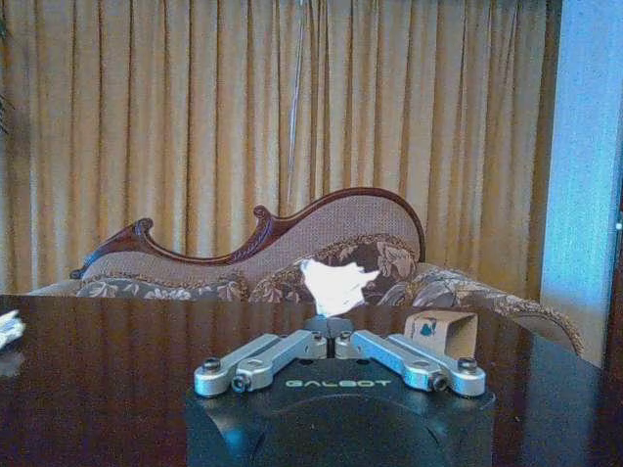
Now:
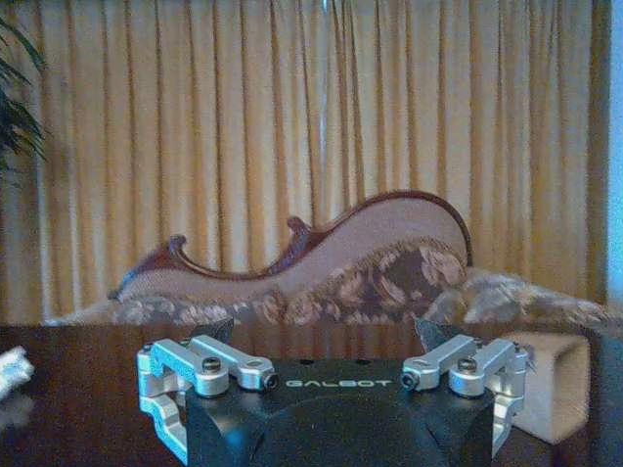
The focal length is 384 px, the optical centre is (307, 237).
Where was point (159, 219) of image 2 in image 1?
[125, 201]
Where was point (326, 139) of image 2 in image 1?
[295, 133]
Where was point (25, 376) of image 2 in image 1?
[17, 333]
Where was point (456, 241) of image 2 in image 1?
[411, 237]
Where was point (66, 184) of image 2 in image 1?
[27, 160]
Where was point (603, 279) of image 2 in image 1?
[540, 278]
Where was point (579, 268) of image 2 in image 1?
[520, 268]
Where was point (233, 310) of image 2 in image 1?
[197, 294]
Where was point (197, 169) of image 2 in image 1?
[166, 154]
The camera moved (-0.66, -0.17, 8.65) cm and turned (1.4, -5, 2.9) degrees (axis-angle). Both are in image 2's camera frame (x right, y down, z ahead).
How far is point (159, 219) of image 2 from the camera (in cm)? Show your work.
Match in image 1: (125, 201)
Lens distortion: small
Corrected for the turn = (125, 201) rotated by (-1.4, 5, -2.9) degrees = (163, 220)
Shift in x = 163 - 159 = 4 px, too small to triangulate
Depth by eye ~ 233.7 cm
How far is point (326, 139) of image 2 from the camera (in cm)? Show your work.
Match in image 1: (295, 133)
Lens distortion: small
Corrected for the turn = (295, 133) rotated by (-1.4, 5, -2.9) degrees = (324, 143)
Shift in y = 143 - 139 = 4 px, too small to triangulate
Depth by eye ~ 224.6 cm
